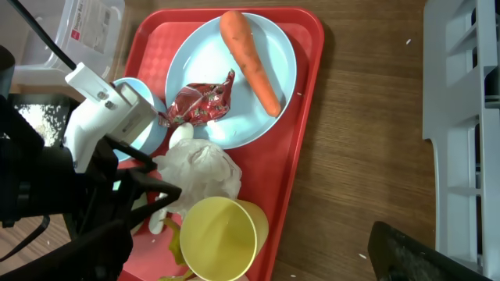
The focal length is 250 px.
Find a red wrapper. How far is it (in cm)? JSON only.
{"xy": [200, 105], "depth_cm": 32.0}
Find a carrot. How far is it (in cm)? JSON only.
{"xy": [235, 26], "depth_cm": 31.3}
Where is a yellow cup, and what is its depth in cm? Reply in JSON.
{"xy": [224, 229], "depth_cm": 29.2}
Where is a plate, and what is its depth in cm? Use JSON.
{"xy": [204, 62], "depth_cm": 36.4}
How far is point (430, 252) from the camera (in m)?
0.07
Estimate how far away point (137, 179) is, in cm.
21.5
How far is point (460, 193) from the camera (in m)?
0.19
